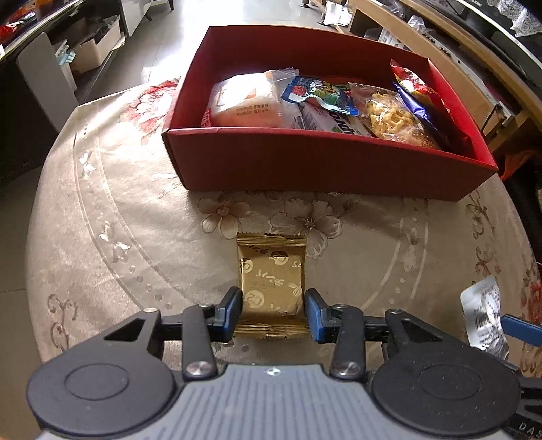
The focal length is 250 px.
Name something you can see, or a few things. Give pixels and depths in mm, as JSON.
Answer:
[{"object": "floral cloth", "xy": [102, 203], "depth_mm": 181}, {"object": "red box", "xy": [305, 162], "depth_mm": 163}, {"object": "pale bun pack", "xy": [244, 102], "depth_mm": 157}, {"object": "blue pouch", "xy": [315, 93], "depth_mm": 189}, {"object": "gold packet", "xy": [271, 278], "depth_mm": 149}]

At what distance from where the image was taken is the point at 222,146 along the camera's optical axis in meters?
0.14

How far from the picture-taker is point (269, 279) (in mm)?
149

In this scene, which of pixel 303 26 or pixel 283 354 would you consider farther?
pixel 303 26

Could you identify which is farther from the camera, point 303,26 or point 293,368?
point 303,26

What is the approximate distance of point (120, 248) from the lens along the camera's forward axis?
0.557 feet

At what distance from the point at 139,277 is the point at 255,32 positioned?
0.858ft

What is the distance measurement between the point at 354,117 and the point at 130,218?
0.713 ft

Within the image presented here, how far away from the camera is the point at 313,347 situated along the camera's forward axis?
16.1 cm

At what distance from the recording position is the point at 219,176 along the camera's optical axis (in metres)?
0.17

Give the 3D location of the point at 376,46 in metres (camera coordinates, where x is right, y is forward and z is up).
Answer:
(0.118, 0.212, 0.219)

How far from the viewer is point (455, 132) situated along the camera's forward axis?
17.9 cm

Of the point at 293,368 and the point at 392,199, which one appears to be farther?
the point at 392,199

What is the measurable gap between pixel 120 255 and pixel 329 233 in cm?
16.3

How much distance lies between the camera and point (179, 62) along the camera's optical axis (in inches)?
26.88

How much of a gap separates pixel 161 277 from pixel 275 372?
0.438ft

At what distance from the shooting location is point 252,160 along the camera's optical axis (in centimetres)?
15.8

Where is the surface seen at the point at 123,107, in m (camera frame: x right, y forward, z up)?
(-0.170, 0.220, 0.146)
